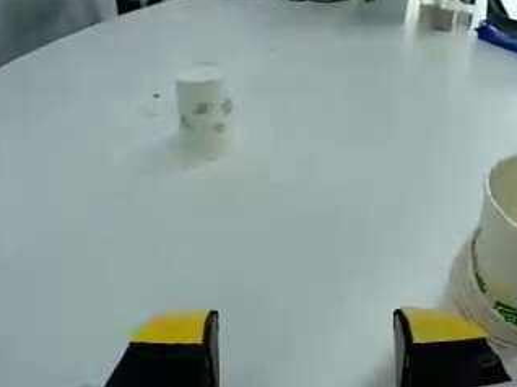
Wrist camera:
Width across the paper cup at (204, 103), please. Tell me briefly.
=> Around 5.4 cm across.
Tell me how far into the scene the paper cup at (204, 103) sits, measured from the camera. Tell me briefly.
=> I'd say 32.0 cm.
